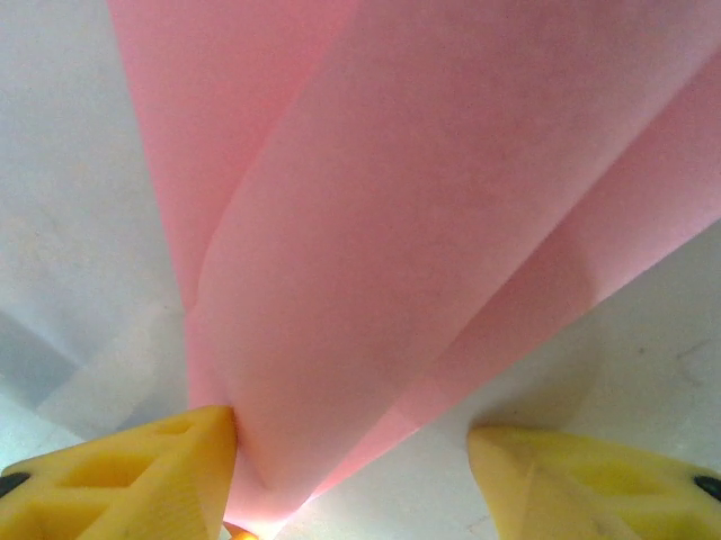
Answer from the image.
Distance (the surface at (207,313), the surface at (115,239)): 0.9 inches.
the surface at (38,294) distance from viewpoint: 4.4 inches.
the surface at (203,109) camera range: 2.5 inches.
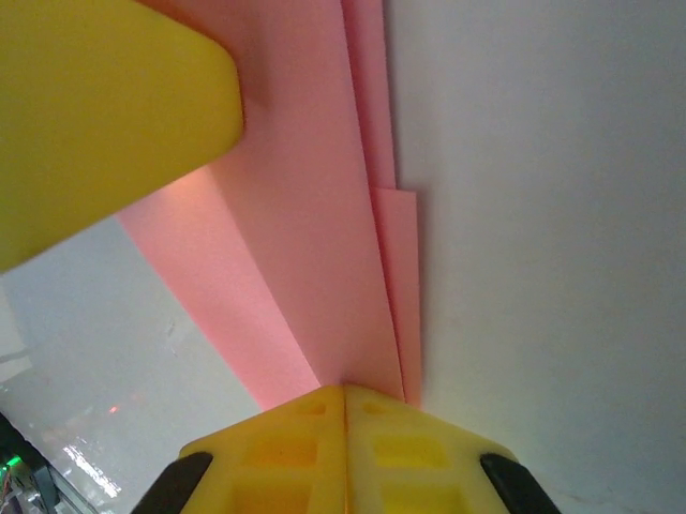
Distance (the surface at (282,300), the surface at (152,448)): 5.0 inches.
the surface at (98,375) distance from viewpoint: 7.0 inches.
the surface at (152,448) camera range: 6.8 inches.
